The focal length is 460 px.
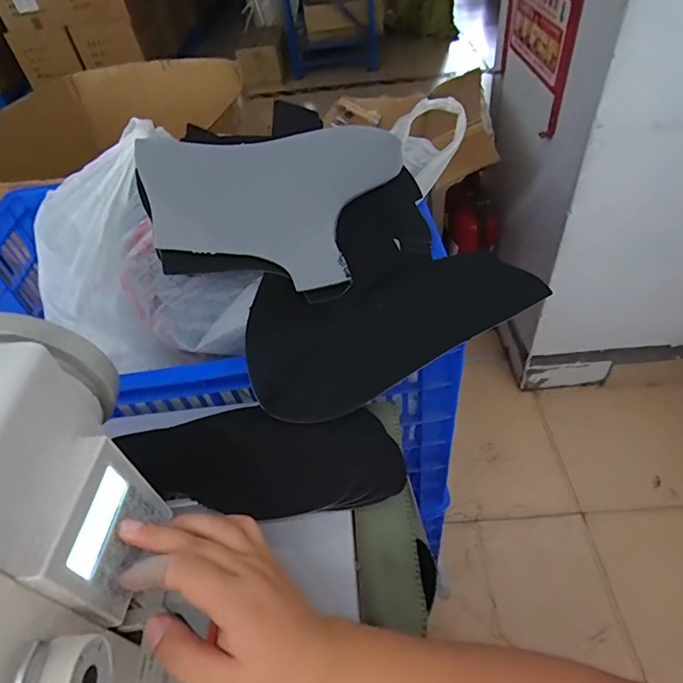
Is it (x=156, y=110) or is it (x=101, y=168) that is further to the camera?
(x=156, y=110)

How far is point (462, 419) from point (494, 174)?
70.8 centimetres

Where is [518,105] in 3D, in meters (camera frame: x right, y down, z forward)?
(0.440, -0.586, 1.143)

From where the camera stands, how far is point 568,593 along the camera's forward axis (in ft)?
3.29

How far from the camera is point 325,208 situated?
1.858ft

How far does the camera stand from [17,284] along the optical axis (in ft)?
2.44

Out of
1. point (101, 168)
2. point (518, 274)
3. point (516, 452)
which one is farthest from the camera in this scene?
point (516, 452)

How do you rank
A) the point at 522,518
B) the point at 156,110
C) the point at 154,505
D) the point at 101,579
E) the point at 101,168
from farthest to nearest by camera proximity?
1. the point at 156,110
2. the point at 522,518
3. the point at 101,168
4. the point at 154,505
5. the point at 101,579

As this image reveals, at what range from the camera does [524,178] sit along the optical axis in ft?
3.82

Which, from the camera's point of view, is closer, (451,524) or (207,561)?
(207,561)

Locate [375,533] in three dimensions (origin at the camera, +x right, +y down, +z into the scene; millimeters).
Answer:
(29, 166, 402)

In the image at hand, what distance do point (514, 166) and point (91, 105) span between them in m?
1.51

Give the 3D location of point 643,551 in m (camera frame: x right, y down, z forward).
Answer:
(0.691, 0.482, 1.053)

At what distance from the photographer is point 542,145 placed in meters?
1.03

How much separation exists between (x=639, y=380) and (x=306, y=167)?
1.21m

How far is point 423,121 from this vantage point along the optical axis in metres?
1.32

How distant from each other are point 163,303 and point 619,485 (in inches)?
48.78

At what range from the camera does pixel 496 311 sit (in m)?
0.47

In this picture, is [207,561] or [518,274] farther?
[518,274]

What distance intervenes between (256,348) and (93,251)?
327 mm

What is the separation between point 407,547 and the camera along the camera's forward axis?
0.40 m

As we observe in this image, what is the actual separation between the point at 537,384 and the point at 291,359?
1.13 metres

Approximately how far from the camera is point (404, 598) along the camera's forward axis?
1.225 ft
